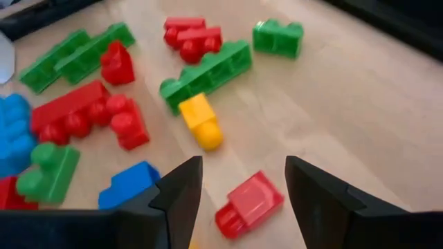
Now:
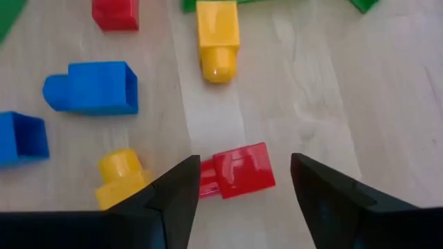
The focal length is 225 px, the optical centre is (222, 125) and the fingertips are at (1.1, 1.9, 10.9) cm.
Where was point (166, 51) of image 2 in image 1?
[172, 144]
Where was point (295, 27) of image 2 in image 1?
[254, 91]
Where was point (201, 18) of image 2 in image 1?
[185, 112]
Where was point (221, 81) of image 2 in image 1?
[215, 145]
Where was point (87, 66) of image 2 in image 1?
[122, 173]
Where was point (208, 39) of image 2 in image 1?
[194, 122]
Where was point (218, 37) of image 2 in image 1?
[199, 117]
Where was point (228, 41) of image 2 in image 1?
[206, 117]
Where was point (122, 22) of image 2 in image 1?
[137, 139]
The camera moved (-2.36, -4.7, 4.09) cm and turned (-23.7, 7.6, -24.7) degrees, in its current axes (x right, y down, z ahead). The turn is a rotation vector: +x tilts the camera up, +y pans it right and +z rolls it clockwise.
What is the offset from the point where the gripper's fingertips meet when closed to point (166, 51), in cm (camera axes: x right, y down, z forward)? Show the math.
Same point in image 1: (172, 144)
Lens distortion: small
With the camera's turn undone = (172, 144) rotated by (23.7, -7.6, 24.7) degrees = (153, 17)
Parallax in y = 17 - 51 = -34 px
Pixels from centre = 17 - 125 = -108 px
Depth = (focal length × move down - pixels from centre × move ahead) / parallax = (225 × (-4.7) - (-108) × 4.09) / (-34) = (-1057.5 - (-441.72)) / (-34) = -615.78 / (-34) = 18.1 cm
Right of the camera = (x - centre x) × depth / focal length = (166 - 222) × 18.1 / 225 = -4.5 cm
Down from the camera = (y - centre y) × depth / focal length = (51 - 125) × 18.1 / 225 = -6.0 cm
From the fingertips = (right, down, depth) - fingertips = (-4.5, -6.0, 18.1) - (1.1, 1.9, 10.9) = (-5.6, -7.9, 7.2) cm
Would the fingertips close on that exact spot? no
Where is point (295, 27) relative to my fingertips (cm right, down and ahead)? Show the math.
Same point in image 1: (254, 91)
Lens distortion: small
With the camera's turn undone = (254, 91) rotated by (23.7, -7.6, 24.7) degrees = (262, 1)
Parallax in x = 262 - 295 = -33 px
Pixels from centre = 262 - 222 = 40 px
Depth = (focal length × move right - pixels from centre × move ahead) / parallax = (225 × (-2.36) - 40 × 4.09) / (-33) = (-531 - 163.6) / (-33) = -694.6 / (-33) = 21.0 cm
Right of the camera = (x - centre x) × depth / focal length = (295 - 222) × 21.0 / 225 = 6.8 cm
Down from the camera = (y - centre y) × depth / focal length = (27 - 125) × 21.0 / 225 = -9.1 cm
From the fingertips = (right, down, depth) - fingertips = (6.8, -9.1, 21.0) - (1.1, 1.9, 10.9) = (5.7, -11.0, 10.1) cm
Would the fingertips close on that exact spot? no
